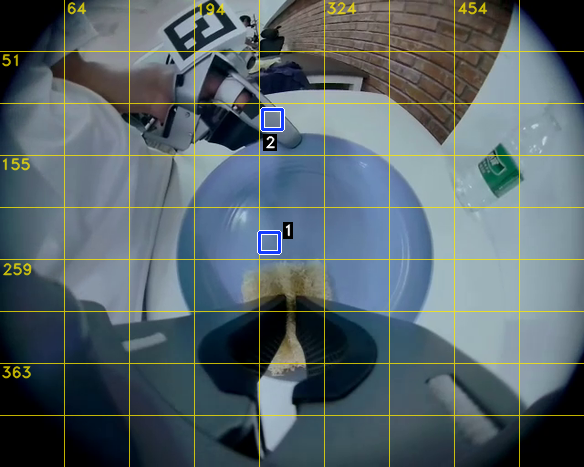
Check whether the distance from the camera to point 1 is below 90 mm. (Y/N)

N.

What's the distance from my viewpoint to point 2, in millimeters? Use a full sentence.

From where the picture was taken, point 2 is about 124 mm away.

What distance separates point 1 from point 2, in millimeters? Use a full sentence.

The distance of point 1 from point 2 is about 134 mm.

